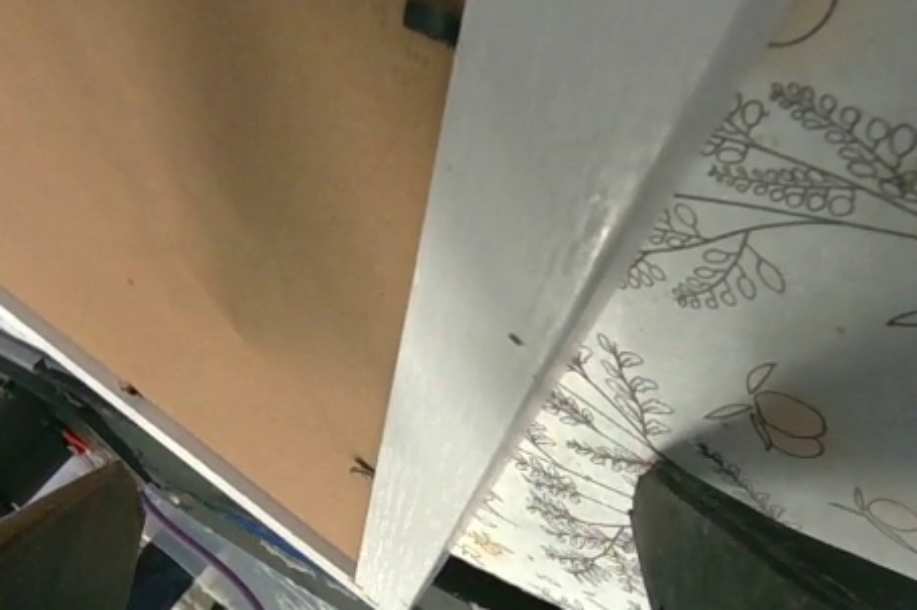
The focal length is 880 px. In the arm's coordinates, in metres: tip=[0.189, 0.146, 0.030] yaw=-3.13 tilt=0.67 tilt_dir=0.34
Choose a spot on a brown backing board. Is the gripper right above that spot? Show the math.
Brown backing board: at (99, 57)
Going straight down, the gripper lands at: (414, 441)
Error right in the picture ≈ -0.063 m
Error up in the picture ≈ 0.047 m
Picture right, in the arm's axes = (cos(yaw), sin(yaw)) = (cos(-3.13), sin(-3.13)) = (-1.000, -0.012)
Picture up, in the arm's axes = (-sin(yaw), cos(yaw)) = (0.012, -1.000)
Move = error right · picture right + error up · picture up = -0.063 · (-1.000, -0.012) + 0.047 · (0.012, -1.000) = (0.064, -0.046) m
New position = tip + move = (0.189, 0.146) + (0.064, -0.046) = (0.253, 0.100) m
Distance to move = √(0.064² + (-0.046)²) = 0.079 m
Lined up (within 0.02 m)? 0.079 ≥ 0.02, so no
